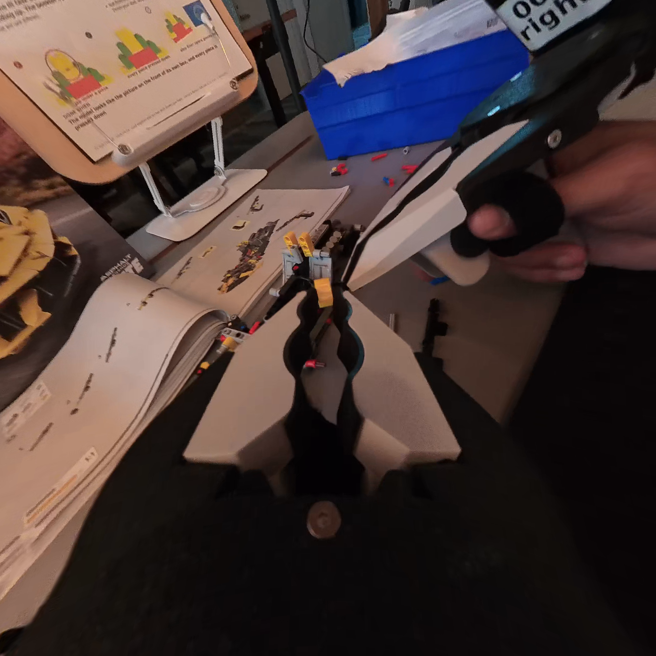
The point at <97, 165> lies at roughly 0.346 m from the camera.
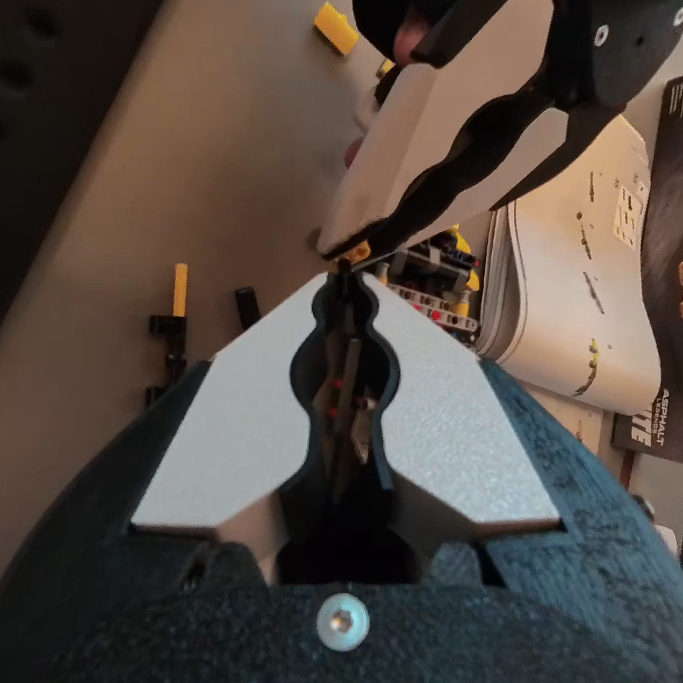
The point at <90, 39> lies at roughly 0.160 m from the camera.
